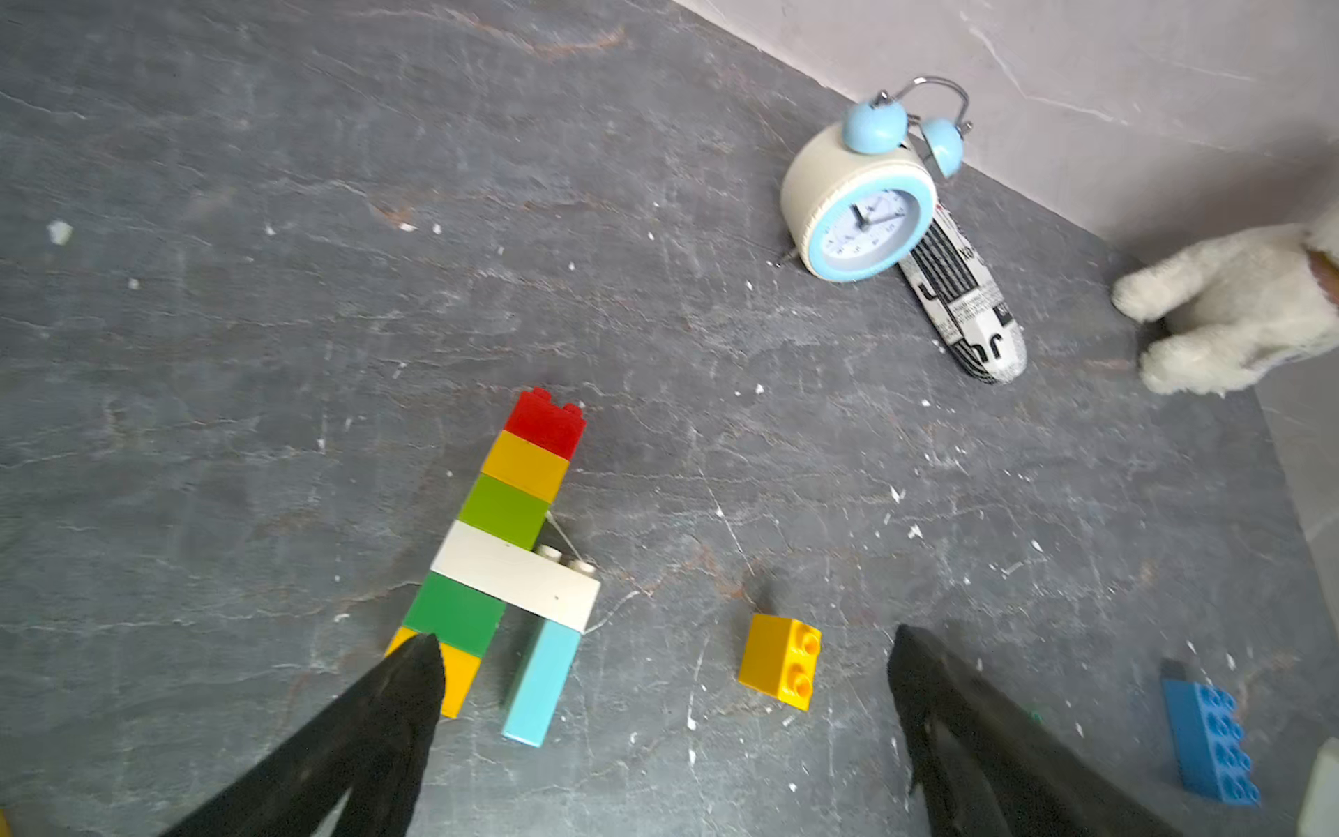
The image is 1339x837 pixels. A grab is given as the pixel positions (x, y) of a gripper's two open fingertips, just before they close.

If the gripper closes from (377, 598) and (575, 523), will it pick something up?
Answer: Yes

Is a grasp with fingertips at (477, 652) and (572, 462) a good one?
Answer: No

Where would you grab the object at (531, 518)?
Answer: [[438, 509], [614, 585]]

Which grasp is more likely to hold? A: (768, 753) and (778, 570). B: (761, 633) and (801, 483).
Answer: A

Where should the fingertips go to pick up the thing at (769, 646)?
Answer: [[741, 584], [796, 730]]

